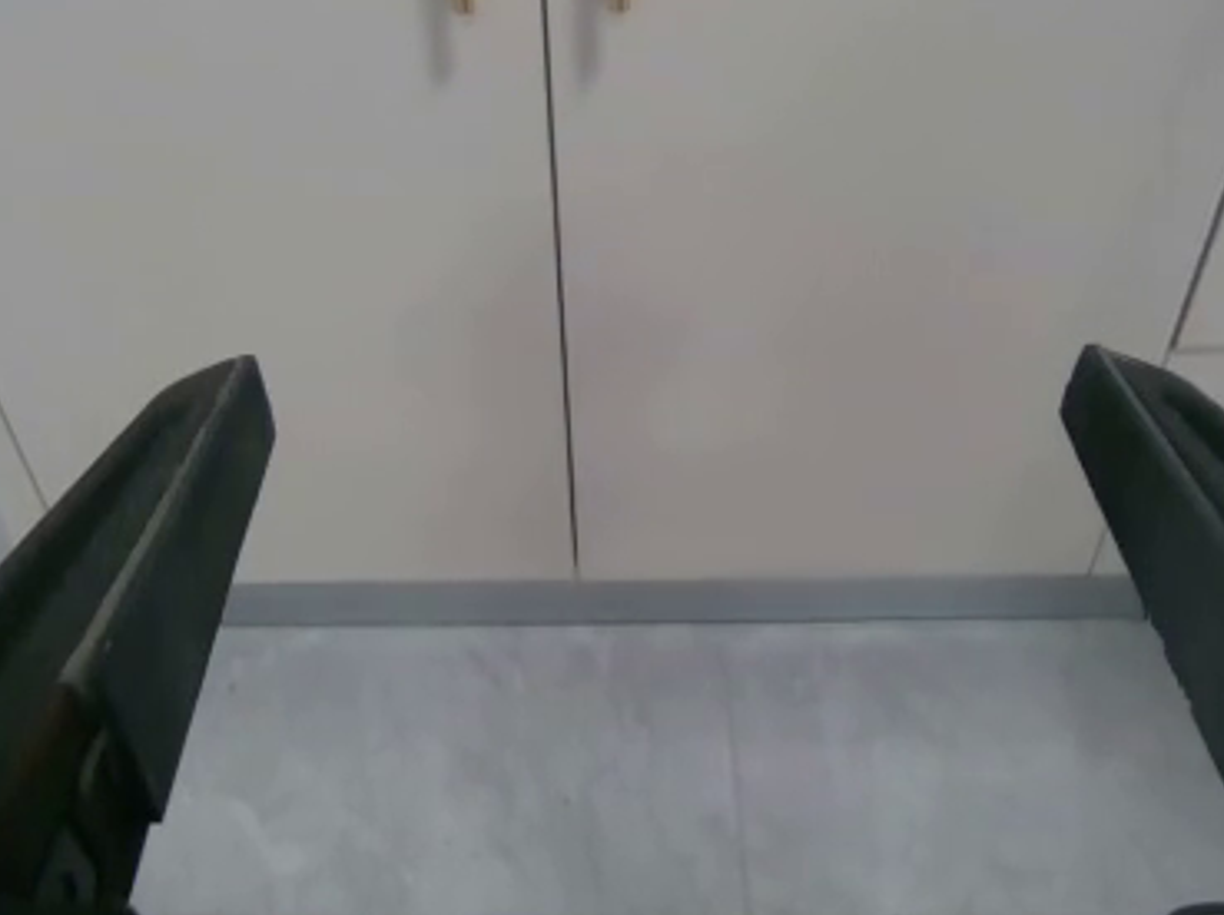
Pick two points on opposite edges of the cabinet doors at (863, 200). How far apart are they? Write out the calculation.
Actual size ≈ 41.0 cm
Edges: (562, 200), (1212, 200)
Apparent size = 1212 - 562 = 650 px
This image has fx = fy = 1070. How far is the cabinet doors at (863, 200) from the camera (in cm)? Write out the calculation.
Depth = focal length * actual size / apparent size = 1070 * 41.0 / 650 = 67.5 cm
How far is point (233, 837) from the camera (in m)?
0.82
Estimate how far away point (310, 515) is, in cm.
82.9
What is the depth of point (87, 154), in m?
0.64
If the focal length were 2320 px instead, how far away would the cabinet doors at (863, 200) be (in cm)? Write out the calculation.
Depth = focal length * actual size / apparent size = 2320 * 41.0 / 650 = 146.3 cm
